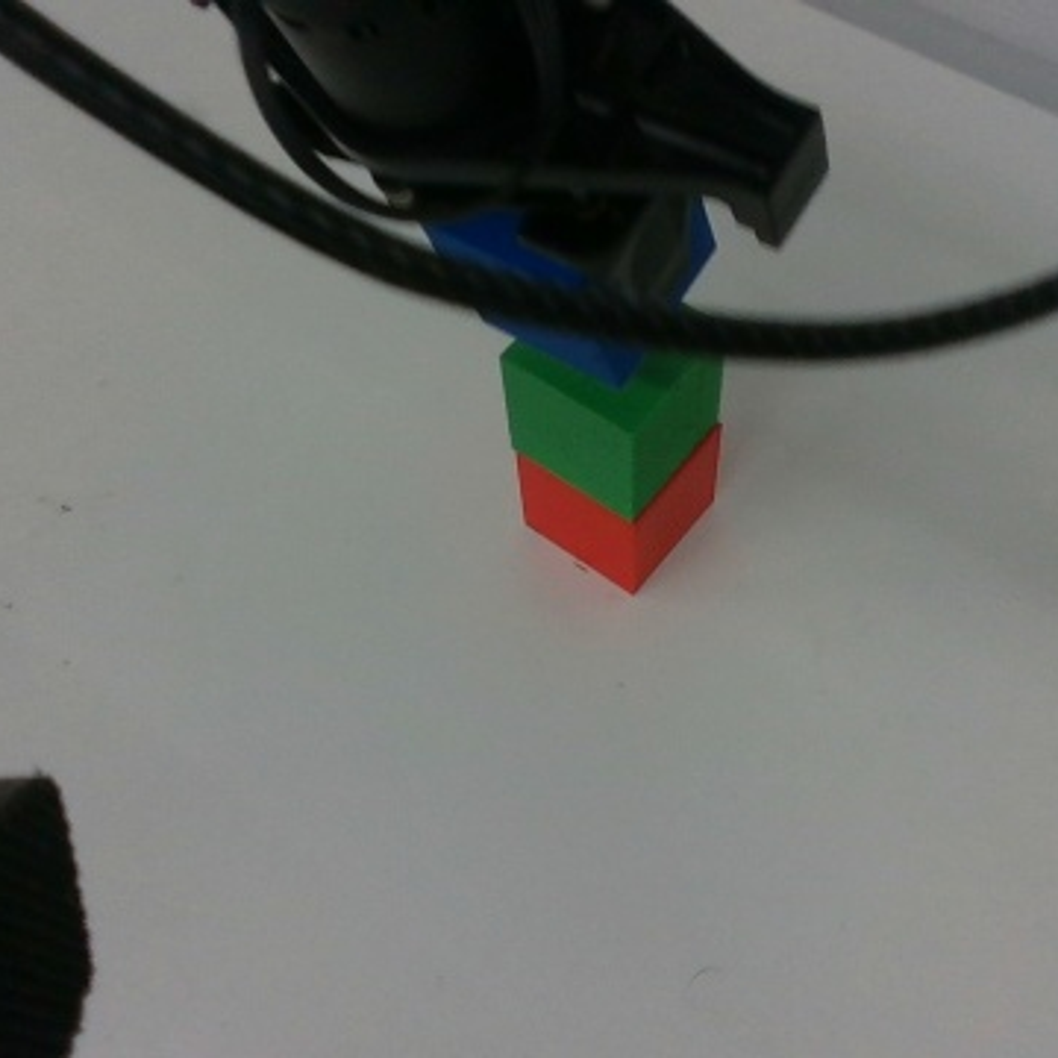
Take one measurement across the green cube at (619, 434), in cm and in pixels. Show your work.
Actual span ≈ 6.1 cm
Edges: (510, 427), (701, 440)
Span in the image = √((701 − 510)² + (440 − 427)²) = 191 px
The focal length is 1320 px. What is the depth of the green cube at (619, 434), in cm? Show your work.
Distance from the camera = focal length × actual span / span in the image = 1320 × 6.1 / 191 = 42.2 cm
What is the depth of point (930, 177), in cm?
56.0
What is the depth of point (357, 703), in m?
0.448
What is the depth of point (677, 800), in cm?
42.7
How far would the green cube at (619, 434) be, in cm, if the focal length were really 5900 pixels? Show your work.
Distance from the camera = focal length × actual span / span in the image = 5900 × 6.1 / 191 = 188.4 cm
